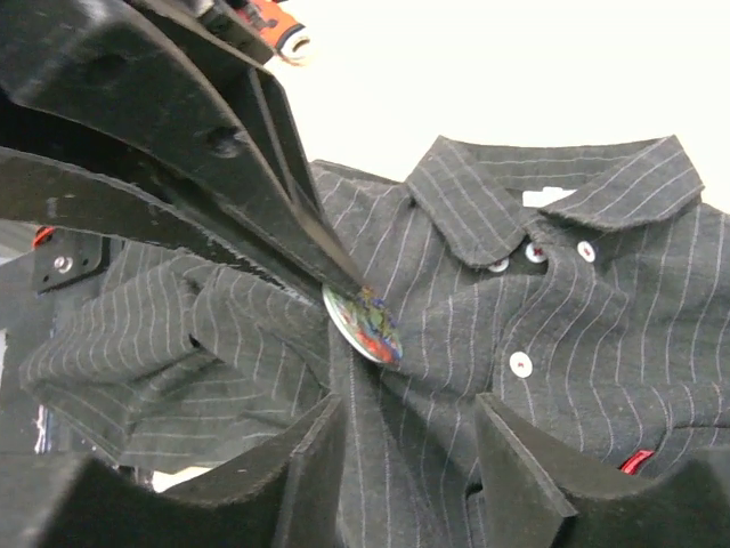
**Question:** Horizontal alignment with the pale button @ x=521, y=368 requires moving which way, left or right? Tell me briefly.
**Answer:** Looks like right.

**Question:** Fingertips to the garment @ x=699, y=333, what's the distance? Tell me briefly.
**Answer:** About 167 millimeters straight-line.

**Question:** how far is the pale button @ x=521, y=368 in front of gripper along the direction its pointing
Answer in a sentence.
**Answer:** The pale button @ x=521, y=368 is 55 millimeters ahead.

**Question:** Where does the red tag sit, left or right, with respect to the gripper? Tell me briefly.
**Answer:** Right.

**Question:** I need the approach-axis distance from the fingertips to the red tag. Tell me briefly.
**Answer:** Roughly 23 millimeters.

